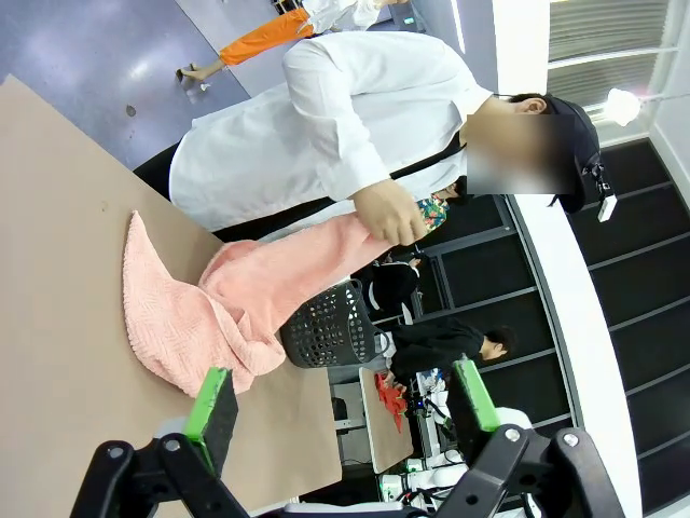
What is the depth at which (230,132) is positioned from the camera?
2.484 feet

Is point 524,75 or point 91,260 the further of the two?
point 524,75

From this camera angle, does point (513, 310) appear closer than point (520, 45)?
No

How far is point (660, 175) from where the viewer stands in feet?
12.95

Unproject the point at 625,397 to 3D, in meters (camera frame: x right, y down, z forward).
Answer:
(3.215, 1.511, 3.453)

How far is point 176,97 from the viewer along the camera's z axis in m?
2.35

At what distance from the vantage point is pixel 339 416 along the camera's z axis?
262.9 cm

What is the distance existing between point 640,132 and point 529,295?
2827 mm

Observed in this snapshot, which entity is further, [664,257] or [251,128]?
[664,257]

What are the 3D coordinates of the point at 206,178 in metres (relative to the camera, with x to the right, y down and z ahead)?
(-0.289, -0.182, 0.775)

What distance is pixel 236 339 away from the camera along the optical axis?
2.113 feet

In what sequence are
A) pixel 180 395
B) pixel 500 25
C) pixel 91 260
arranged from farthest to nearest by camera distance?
pixel 500 25, pixel 180 395, pixel 91 260

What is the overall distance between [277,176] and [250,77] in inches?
134.85

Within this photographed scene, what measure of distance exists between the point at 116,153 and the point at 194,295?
5.008 feet

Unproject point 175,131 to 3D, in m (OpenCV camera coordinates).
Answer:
(-1.101, -0.873, 2.291)

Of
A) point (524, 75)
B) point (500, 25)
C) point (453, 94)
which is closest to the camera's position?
point (453, 94)

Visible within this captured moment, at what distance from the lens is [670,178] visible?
3862 mm

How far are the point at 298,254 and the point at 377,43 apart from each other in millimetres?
429

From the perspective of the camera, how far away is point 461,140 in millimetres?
784

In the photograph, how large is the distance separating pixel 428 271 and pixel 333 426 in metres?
4.17

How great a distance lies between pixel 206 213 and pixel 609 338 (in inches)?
180.16

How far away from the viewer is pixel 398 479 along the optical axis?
191.9cm

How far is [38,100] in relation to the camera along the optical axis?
0.41 m
